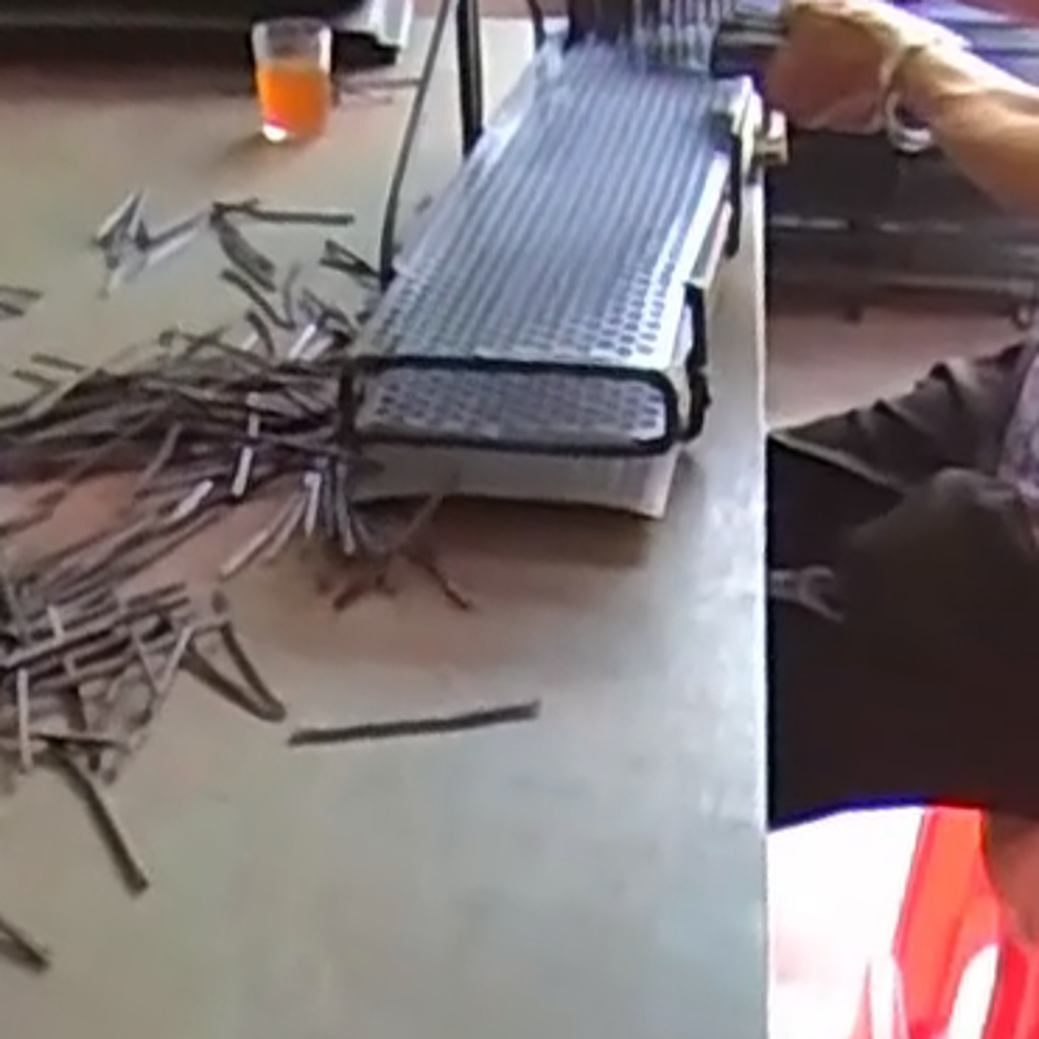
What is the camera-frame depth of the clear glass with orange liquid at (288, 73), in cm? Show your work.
Opposite edges: (291, 17), (295, 143)
Physical size across the line of sight ≈ 9.1 cm
Size in the image = √((295 - 291)² + (143 - 17)²) = 126 px
Focal length ≈ 1850 px
Distance from the camera = focal length · physical size / size in the image = 1850 · 9.1 / 126 = 133.6 cm
